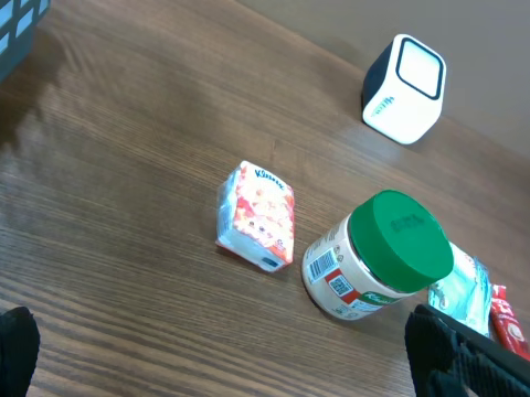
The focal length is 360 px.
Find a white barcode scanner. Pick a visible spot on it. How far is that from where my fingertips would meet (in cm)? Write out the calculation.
Where the fingertips would meet: pixel (220, 325), depth ≈ 9.5 cm
White barcode scanner: pixel (403, 84), depth ≈ 44.8 cm
Ahead = object depth - fingertip depth = 44.8 - 9.5 = 35.3 cm
Right of the fingertips ≈ 22.6 cm
Down from the fingertips ≈ -17.8 cm
Straight-line distance = √(ahead² + right² + down²) = √(35.3² + 22.6² + (-17.8)²) = 45.5 cm
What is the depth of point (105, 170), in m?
0.264
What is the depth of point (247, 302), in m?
0.249
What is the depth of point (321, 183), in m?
0.366
